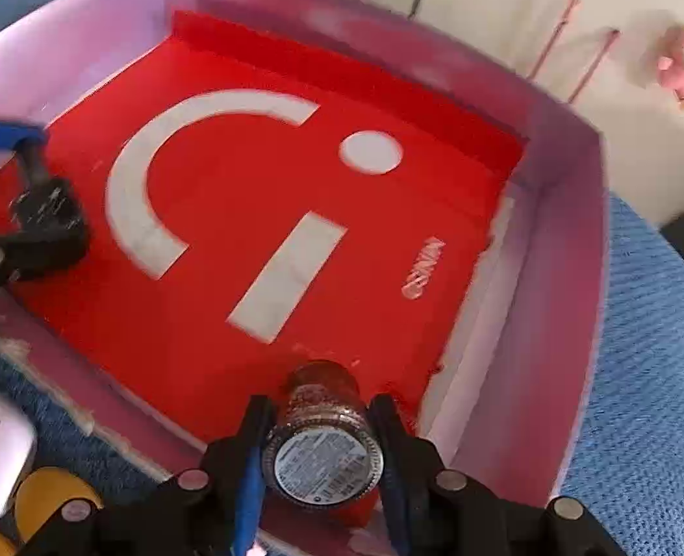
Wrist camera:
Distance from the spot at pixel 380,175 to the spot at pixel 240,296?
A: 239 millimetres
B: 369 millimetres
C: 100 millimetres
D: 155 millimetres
C

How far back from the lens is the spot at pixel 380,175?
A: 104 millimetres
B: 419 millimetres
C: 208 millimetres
C

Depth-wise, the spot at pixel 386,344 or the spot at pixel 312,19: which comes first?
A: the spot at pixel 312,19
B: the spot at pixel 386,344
B

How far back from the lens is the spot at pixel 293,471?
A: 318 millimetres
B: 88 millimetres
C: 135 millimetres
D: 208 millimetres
B

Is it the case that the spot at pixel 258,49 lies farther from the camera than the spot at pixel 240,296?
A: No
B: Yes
B

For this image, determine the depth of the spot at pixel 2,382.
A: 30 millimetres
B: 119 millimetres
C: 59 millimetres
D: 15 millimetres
B

